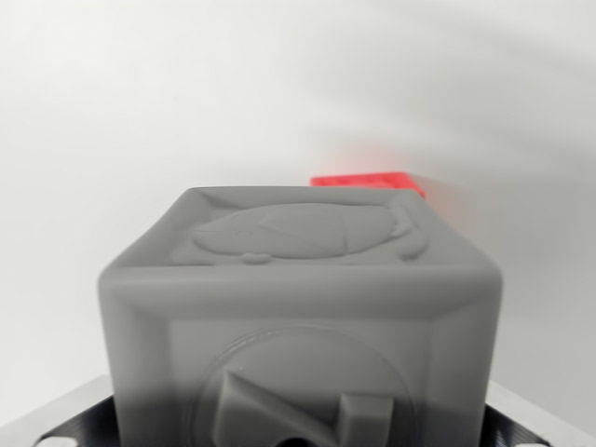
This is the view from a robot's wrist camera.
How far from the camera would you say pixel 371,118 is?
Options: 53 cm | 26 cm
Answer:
26 cm
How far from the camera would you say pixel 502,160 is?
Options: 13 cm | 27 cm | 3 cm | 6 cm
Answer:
27 cm
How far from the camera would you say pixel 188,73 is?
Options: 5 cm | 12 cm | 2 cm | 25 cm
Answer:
25 cm
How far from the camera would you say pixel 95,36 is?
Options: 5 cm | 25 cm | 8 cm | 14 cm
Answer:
25 cm
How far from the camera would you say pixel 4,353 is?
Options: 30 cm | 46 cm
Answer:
30 cm
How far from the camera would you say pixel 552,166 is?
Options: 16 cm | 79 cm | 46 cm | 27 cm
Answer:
27 cm
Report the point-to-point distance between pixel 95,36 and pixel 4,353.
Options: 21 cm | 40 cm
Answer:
21 cm
